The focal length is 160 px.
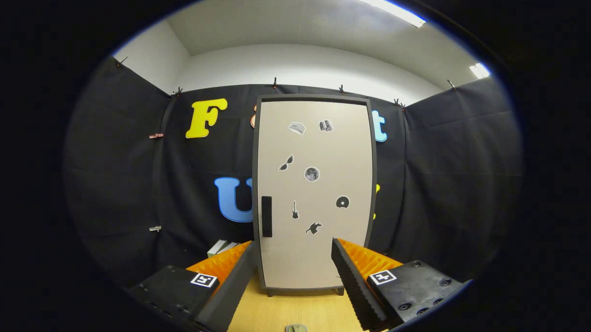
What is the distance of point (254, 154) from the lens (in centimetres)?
45.4

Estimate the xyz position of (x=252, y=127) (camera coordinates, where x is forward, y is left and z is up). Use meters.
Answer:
(0.881, 0.249, 0.262)

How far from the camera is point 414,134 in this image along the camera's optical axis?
909mm

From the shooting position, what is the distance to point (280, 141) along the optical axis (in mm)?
456

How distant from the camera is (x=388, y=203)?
1.00 m

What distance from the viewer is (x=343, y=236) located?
1.424 feet

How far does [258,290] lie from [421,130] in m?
1.49

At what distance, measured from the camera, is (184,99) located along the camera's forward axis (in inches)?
32.54

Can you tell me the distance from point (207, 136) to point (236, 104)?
28.3 cm

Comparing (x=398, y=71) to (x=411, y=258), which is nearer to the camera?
(x=411, y=258)

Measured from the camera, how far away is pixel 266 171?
44.8cm

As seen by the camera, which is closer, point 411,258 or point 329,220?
point 329,220

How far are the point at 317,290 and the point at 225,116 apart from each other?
1139 millimetres

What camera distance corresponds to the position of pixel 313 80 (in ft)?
3.20

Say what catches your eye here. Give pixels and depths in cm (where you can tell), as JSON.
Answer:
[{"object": "worktop", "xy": [295, 308]}, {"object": "dark handle", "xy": [266, 216], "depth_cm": 43.8}, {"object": "cabinet", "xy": [314, 197], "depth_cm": 44.3}]

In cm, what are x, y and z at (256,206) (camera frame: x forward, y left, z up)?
(44.5, 11.4, -13.5)

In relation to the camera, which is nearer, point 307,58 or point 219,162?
point 219,162

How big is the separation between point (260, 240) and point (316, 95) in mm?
571
